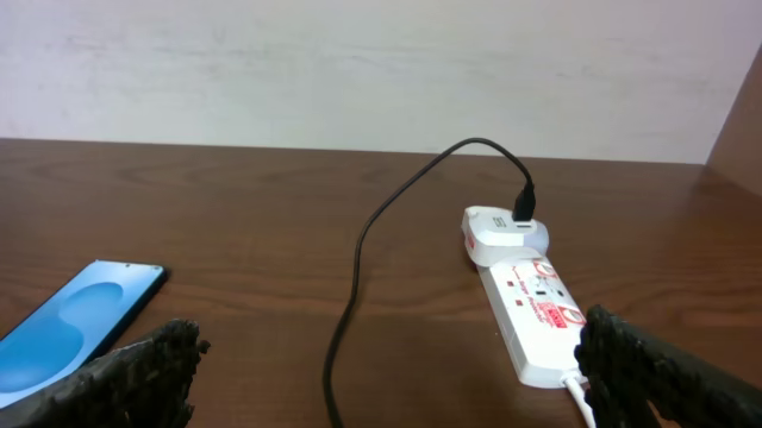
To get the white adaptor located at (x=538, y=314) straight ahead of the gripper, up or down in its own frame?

down

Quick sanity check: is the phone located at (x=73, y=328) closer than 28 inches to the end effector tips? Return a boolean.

true

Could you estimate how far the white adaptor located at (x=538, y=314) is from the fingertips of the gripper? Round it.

9 inches

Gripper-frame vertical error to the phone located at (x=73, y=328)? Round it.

5 inches down

